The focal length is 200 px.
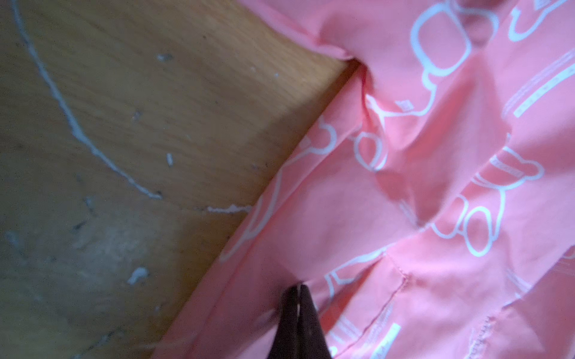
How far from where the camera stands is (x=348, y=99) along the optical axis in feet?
0.27

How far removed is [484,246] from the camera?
0.12 m

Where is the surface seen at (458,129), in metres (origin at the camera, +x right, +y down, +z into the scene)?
(0.081, -0.022, 0.097)

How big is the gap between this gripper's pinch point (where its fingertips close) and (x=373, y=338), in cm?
4.9

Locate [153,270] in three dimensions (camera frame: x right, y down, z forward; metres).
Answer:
(-0.050, 0.032, 0.074)

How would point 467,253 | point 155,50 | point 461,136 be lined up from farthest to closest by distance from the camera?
point 467,253
point 461,136
point 155,50

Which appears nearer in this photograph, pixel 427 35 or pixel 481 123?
pixel 427 35

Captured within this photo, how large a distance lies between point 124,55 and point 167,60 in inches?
0.46

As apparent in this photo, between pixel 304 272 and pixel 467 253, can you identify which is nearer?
pixel 304 272

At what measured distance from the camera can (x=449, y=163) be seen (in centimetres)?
9.7

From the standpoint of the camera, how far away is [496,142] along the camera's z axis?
4.19 inches

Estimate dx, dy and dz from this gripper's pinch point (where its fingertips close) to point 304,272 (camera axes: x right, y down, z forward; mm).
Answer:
(6, -15, -14)

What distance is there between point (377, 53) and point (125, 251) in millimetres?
114

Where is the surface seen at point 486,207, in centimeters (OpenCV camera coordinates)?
(11.8, 1.6, 12.1)

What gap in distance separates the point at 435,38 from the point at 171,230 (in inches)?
4.90

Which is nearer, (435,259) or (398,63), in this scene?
(398,63)

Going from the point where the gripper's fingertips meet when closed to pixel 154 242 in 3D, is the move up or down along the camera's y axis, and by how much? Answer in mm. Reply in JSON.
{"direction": "up", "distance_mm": 29}

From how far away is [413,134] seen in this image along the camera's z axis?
0.10 meters

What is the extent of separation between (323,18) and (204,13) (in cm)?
4.1

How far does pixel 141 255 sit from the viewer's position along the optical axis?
72 mm

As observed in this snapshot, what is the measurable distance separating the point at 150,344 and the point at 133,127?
76 mm

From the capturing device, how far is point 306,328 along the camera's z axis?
0.217 ft

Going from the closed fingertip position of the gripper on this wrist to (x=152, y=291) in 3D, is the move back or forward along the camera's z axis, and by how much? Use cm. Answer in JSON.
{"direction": "back", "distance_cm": 2.1}

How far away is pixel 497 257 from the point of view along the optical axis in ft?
0.42

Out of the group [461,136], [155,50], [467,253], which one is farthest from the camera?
[467,253]

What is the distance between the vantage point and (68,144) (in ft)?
0.20

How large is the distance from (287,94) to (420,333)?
0.14 m
